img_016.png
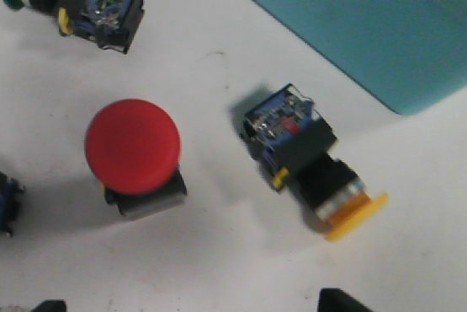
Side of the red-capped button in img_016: left.
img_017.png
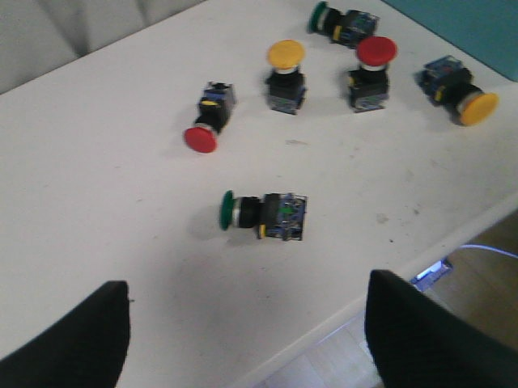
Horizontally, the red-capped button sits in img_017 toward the right.
